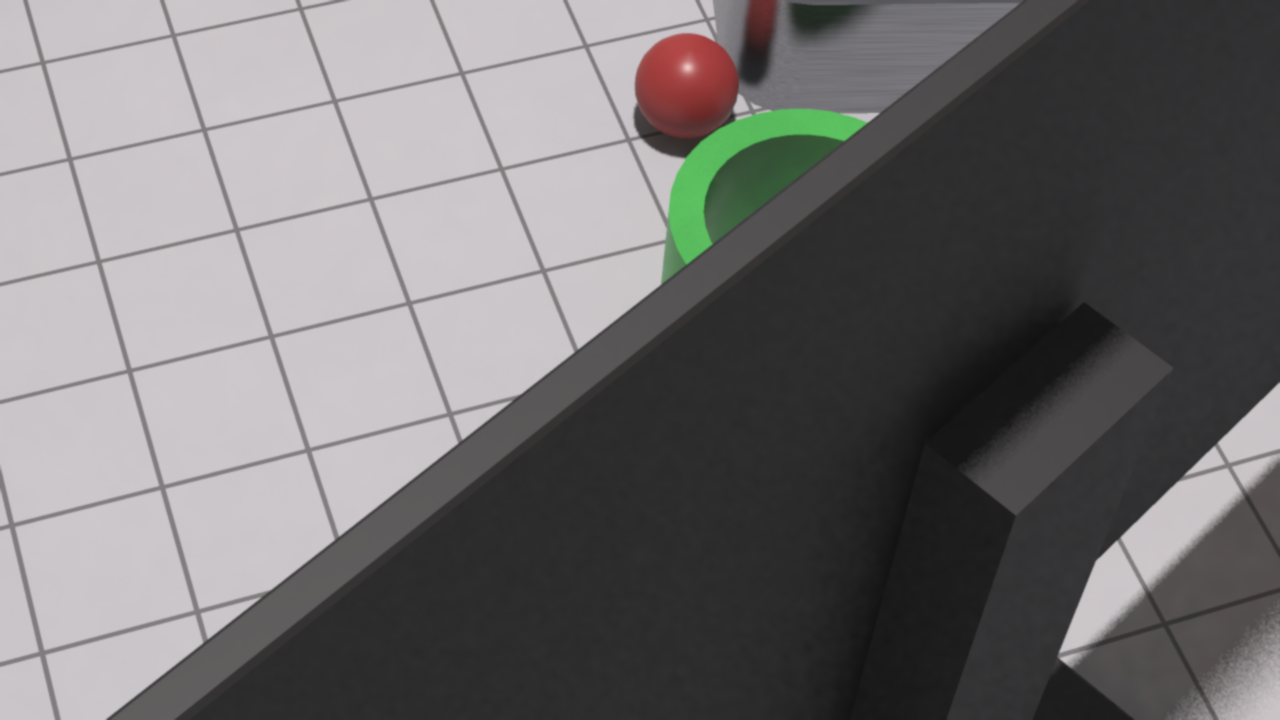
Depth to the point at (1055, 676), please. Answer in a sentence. From the lens, the point at (1055, 676) is about 78.9 centimetres away.
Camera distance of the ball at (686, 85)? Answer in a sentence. The ball at (686, 85) is at a depth of 89.9 centimetres.
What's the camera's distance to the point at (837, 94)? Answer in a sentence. The point at (837, 94) sits 93.3 centimetres from the camera.
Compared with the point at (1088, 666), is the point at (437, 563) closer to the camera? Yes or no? Yes.
